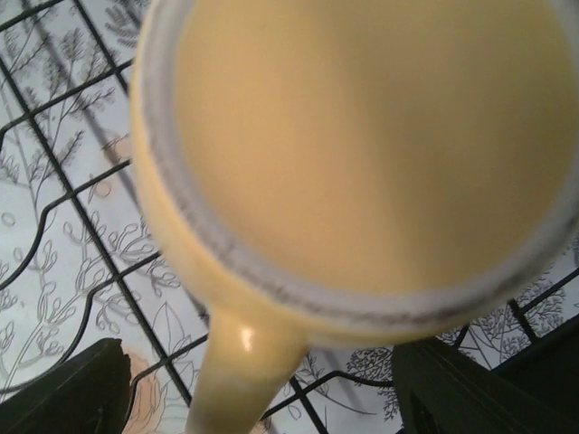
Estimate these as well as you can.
> Compare the depth of the point at [441, 146] and the point at [77, 299]. Which is farther? Answer in a sentence.
Ranking the point at [441, 146] and the point at [77, 299] by depth, the farther comes out as the point at [77, 299].
> Could you figure out which of the point at [70, 153] and the point at [559, 98] is farther away? Answer in a sentence.
Of the point at [70, 153] and the point at [559, 98], the one with the larger depth is the point at [70, 153].
> What's farther from the viewpoint: the point at [193, 321] or the point at [545, 373]? Answer in a sentence.
Seen from the camera, of the point at [193, 321] and the point at [545, 373] the further one is the point at [193, 321].
> Distance of the point at [23, 211] from the lens? Answer in a sentence.
The depth of the point at [23, 211] is 15.7 cm.
> I need the actual distance from the point at [545, 373] to the point at [23, 211], not the on-screen one. Answer in a sentence.
The estimated distance from the point at [23, 211] to the point at [545, 373] is 21.0 cm.
